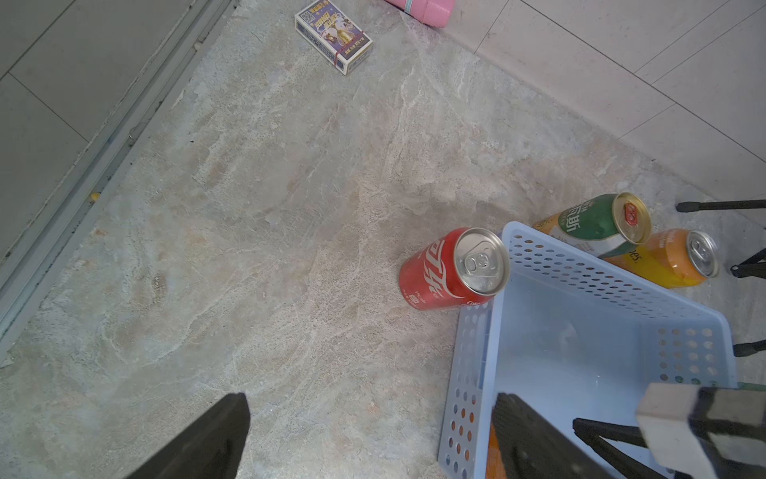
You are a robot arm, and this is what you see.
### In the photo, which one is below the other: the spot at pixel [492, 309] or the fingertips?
The fingertips appear below the spot at pixel [492, 309] in the photo.

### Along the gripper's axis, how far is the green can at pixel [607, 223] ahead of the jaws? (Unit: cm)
About 20.5 cm, forward only.

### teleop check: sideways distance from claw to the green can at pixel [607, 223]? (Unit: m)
0.253 m to the right, approximately.

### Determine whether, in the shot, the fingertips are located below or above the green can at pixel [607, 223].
In the shot, the fingertips are below the green can at pixel [607, 223].

